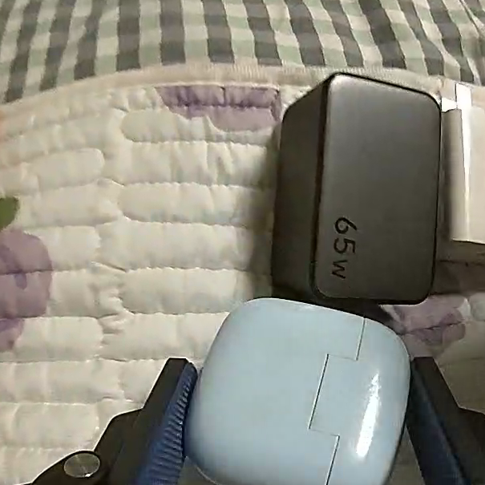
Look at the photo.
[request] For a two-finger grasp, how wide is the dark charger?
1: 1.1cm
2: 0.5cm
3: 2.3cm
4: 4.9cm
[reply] 4
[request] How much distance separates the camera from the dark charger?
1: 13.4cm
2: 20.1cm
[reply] 1
